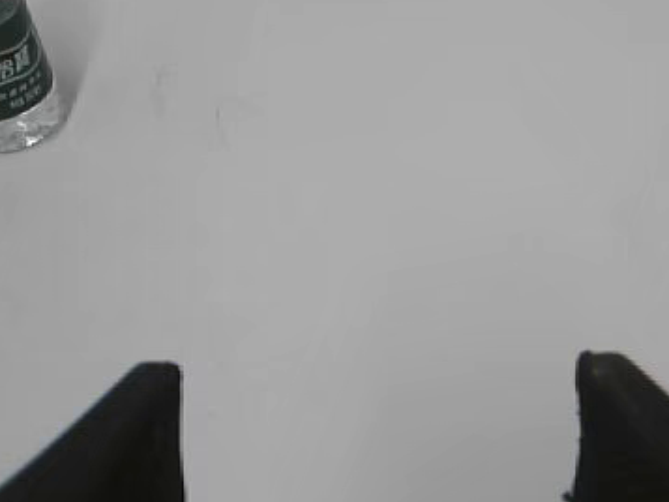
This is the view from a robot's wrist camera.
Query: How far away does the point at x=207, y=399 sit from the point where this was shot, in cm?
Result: Close to 40.0 cm.
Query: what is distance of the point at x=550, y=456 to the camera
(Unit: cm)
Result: Roughly 37.4 cm from the viewpoint.
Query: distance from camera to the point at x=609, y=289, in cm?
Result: 42.6 cm, roughly.
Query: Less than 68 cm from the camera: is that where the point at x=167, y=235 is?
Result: yes
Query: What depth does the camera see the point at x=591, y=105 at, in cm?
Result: It's about 50.7 cm away.
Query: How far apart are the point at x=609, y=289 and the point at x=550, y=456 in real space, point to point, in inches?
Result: Approximately 3.7 in.
